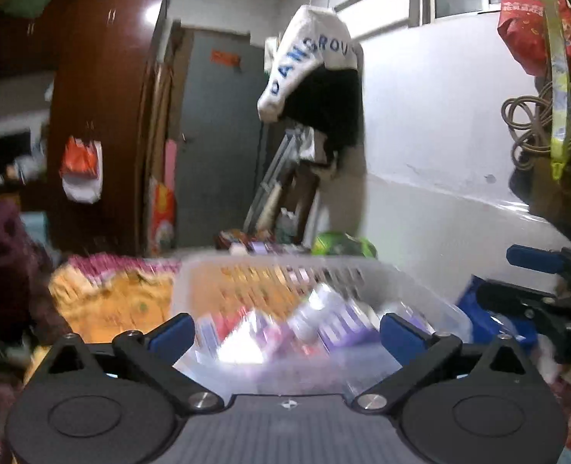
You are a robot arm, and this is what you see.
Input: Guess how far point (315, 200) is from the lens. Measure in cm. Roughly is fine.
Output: About 162 cm.
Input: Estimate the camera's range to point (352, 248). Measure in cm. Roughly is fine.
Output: About 85 cm.
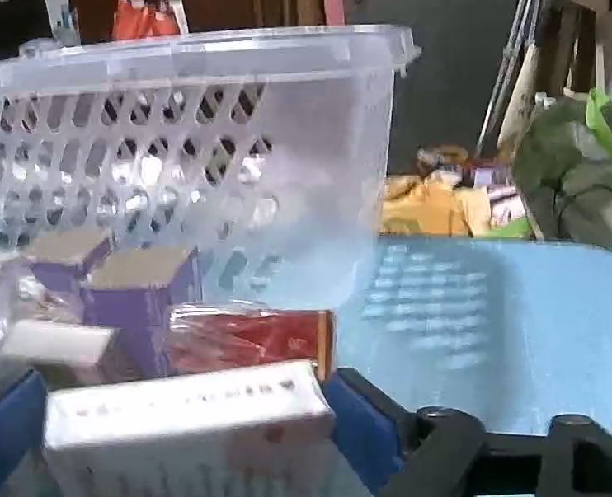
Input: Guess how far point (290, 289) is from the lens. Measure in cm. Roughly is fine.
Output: About 29 cm.
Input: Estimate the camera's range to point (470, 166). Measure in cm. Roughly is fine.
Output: About 165 cm.
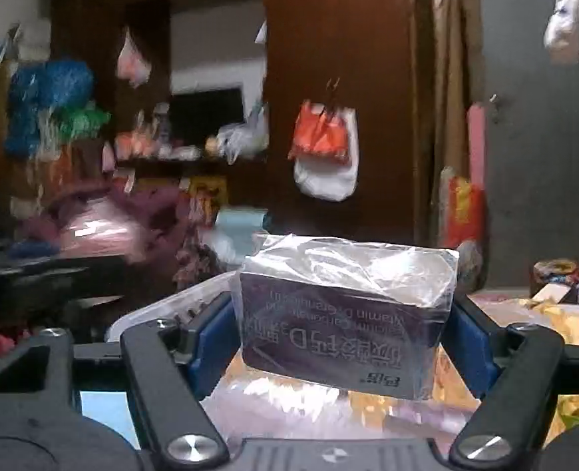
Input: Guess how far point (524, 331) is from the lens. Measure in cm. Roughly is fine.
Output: About 9 cm.
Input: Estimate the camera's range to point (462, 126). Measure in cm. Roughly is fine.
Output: About 250 cm.
